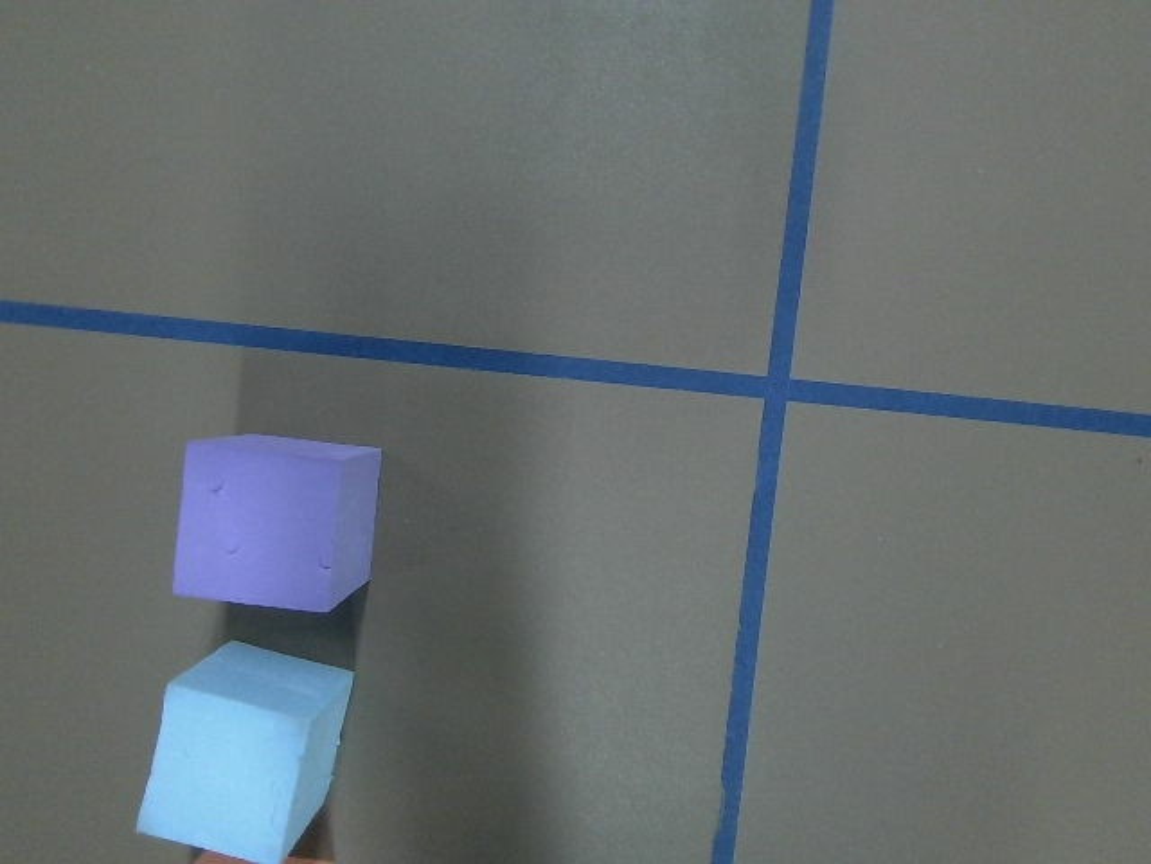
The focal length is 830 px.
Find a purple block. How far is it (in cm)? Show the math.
Pixel: (277, 512)
Endpoints: (181, 512), (372, 532)
Size in the image = √((372 − 181)² + (532 − 512)²) = 192 px
Actual size ≈ 7.8 cm
Depth = focal length × actual size / size in the image = 830 × 7.8 / 192 = 33.7 cm
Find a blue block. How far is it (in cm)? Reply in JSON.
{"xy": [254, 719], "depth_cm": 31.9}
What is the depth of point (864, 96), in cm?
36.1
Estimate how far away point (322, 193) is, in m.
0.370
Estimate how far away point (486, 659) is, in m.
0.377
